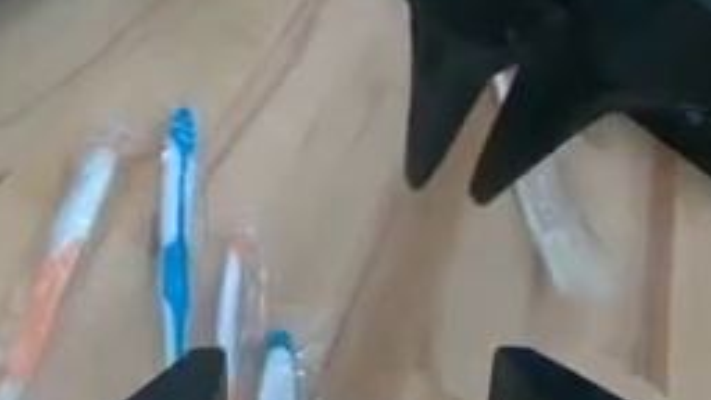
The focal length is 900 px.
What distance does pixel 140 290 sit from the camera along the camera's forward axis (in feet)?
1.075

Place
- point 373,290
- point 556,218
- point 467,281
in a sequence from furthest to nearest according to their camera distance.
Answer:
point 556,218 → point 467,281 → point 373,290

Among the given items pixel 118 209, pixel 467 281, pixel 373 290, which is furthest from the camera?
pixel 467 281

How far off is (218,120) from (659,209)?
29.3cm

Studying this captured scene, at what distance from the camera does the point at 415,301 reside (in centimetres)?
39.9

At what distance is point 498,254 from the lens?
45.1 cm

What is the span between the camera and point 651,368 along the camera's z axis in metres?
0.461

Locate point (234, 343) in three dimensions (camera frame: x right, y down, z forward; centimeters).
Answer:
(-4.5, 5.3, 33.2)

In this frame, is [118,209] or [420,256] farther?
[420,256]

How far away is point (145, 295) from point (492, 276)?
182 millimetres

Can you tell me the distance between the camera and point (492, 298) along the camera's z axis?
0.429 meters

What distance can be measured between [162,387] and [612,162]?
50.5cm

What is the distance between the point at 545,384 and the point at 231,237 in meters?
0.281

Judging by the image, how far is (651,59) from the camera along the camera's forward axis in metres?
0.253

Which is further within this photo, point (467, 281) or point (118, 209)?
point (467, 281)

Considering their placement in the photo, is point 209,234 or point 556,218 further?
point 556,218

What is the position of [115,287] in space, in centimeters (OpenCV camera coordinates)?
(-8.8, 3.2, 32.2)

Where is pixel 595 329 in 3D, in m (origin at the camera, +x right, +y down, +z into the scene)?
(0.119, 0.065, 0.456)

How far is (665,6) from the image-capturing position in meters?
0.245

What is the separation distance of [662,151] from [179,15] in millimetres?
337

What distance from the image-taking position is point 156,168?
0.368 metres

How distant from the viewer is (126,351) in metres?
0.309

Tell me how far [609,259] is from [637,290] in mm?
22
